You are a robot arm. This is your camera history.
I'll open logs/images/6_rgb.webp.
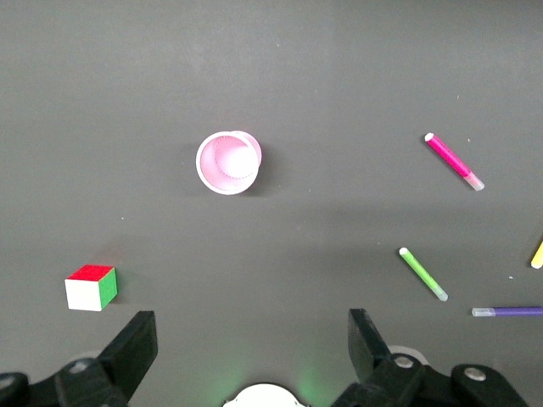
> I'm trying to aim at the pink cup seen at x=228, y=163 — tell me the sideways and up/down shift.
Shift 6.6 centimetres left and 10.1 centimetres up.
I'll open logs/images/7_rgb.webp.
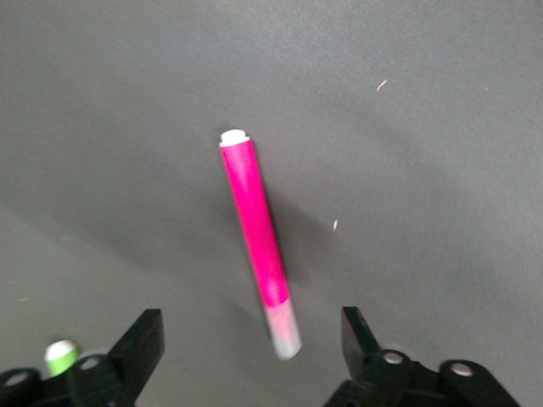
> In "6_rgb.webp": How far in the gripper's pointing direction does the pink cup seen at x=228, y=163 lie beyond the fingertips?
About 39.6 centimetres, forward only.
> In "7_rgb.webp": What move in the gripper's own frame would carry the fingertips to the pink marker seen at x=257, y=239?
0.2 centimetres right, 4.4 centimetres up and 1.3 centimetres forward, relative to the hand.
